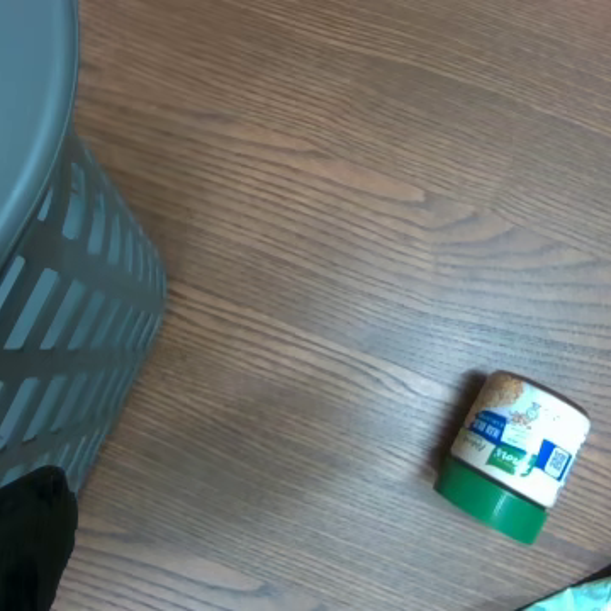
[request] Would the centre of the photo get closer to the jar if the jar were nudged slightly rightward?
[reply] No
[request] Suppose the image is mirrored across its horizontal midline. Is the jar then left or right of centre?
[reply] Right
